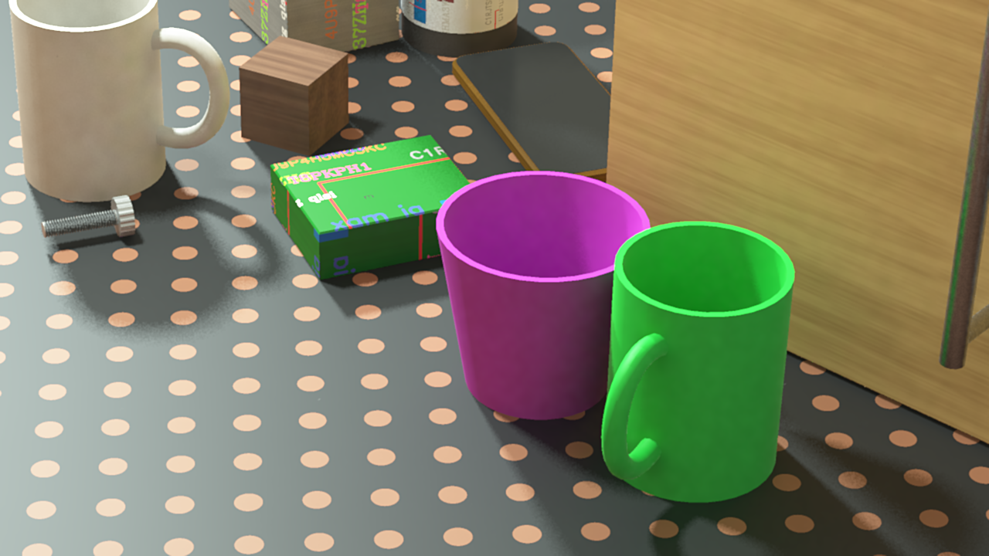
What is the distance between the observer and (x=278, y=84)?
4.202 ft

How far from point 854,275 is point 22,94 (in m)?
0.42

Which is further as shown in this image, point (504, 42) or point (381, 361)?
point (504, 42)

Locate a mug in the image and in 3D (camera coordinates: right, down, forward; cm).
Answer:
(695, 364), at (8.0, 3.5, 102.0)

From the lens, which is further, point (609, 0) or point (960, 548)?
point (609, 0)

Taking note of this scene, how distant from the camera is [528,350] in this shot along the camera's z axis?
107.7cm

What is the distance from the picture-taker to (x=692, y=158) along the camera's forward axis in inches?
44.92

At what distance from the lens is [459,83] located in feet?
4.47

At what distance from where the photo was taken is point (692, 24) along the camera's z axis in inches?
43.66

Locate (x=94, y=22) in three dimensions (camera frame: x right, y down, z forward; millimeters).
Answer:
(-200, -128, 1273)

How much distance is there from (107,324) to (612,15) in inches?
15.97

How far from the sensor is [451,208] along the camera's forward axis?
1102 mm

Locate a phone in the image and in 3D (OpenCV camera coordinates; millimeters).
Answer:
(542,106), at (25, -90, 1328)

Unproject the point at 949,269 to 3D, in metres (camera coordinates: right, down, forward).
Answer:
(0.191, -0.004, 1.068)

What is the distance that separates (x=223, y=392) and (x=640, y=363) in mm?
209

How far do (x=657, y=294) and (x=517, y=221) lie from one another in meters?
0.08

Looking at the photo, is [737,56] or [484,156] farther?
[484,156]

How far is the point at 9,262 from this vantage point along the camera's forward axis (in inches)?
47.34

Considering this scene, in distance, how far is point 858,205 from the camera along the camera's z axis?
1088 mm
